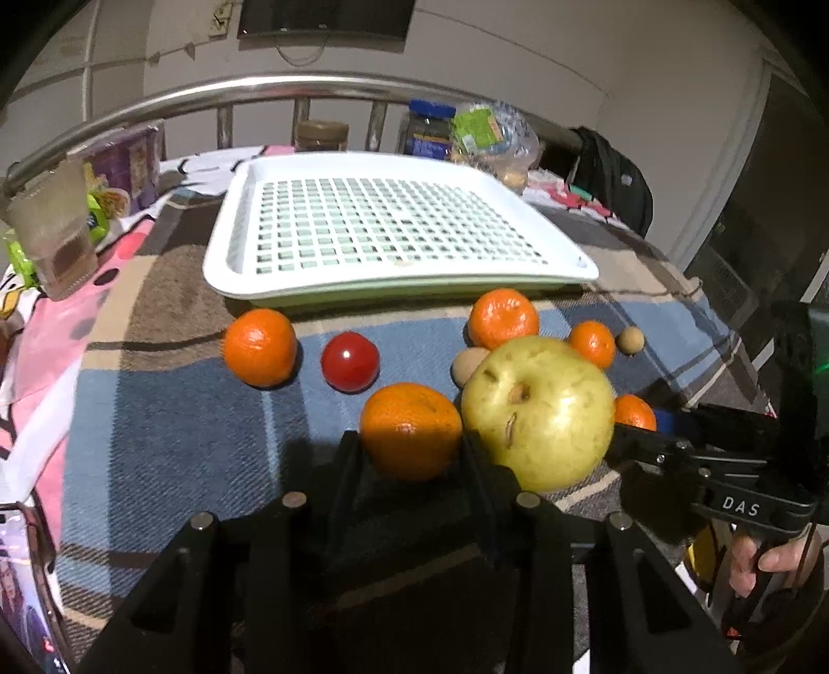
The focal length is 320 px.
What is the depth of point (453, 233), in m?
0.28
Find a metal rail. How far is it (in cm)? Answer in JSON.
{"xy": [372, 89], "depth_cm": 41.8}
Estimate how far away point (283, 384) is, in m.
0.15
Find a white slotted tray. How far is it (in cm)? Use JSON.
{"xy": [312, 225], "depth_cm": 24.1}
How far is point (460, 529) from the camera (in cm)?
12.6
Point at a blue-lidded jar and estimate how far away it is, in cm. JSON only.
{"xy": [430, 120], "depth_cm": 32.4}
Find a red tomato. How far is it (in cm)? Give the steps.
Pixel: (349, 361)
Edges: (325, 346), (374, 379)
Apparent size = sqrt((374 - 325)**2 + (379 - 346)**2) = 59 px
Real size ~ 2.8 cm
Distance = focal length * real size / apparent size = 320 * 2.8 / 59 = 15.2 cm
